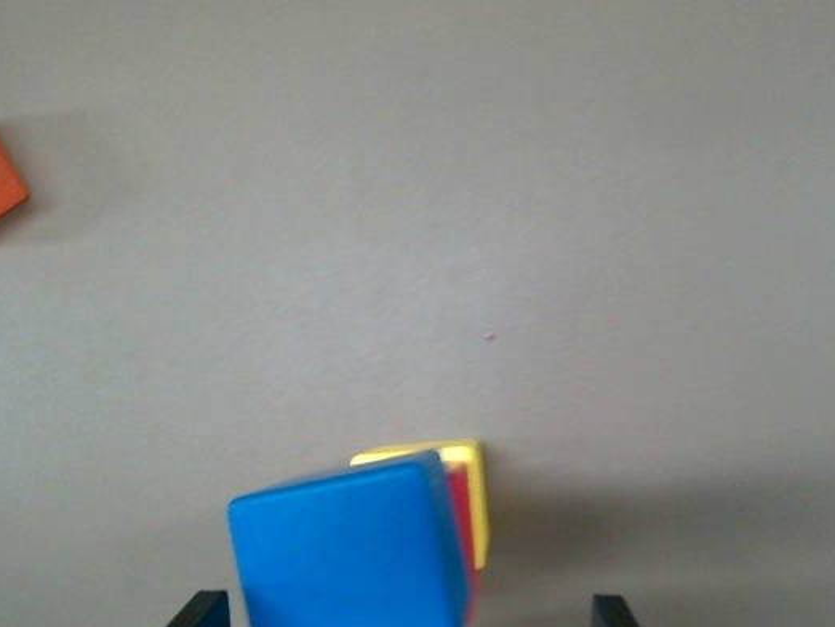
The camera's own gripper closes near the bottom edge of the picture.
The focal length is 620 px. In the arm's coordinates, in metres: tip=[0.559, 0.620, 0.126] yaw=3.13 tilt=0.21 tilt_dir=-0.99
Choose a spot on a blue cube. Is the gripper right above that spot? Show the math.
Blue cube: at (351, 584)
Where the gripper would land: (417, 611)
Error right in the picture: about -0.012 m
Error up in the picture: about 0.013 m
Picture right, in the arm's axes = (cos(yaw), sin(yaw)) = (cos(3.13), sin(3.13)) = (-1.000, 0.012)
Picture up, in the arm's axes = (-sin(yaw), cos(yaw)) = (-0.012, -1.000)
Move = error right * picture right + error up * picture up = -0.012 * (-1.000, 0.012) + 0.013 * (-0.012, -1.000) = (0.012, -0.013) m
Goal = tip + move = (0.559, 0.620) + (0.012, -0.013) = (0.571, 0.607) m
Length of the move = sqrt(0.012^2 + (-0.013)^2) = 0.018 m
Lined up (within 0.02 m)? 0.018 < 0.02, so yes
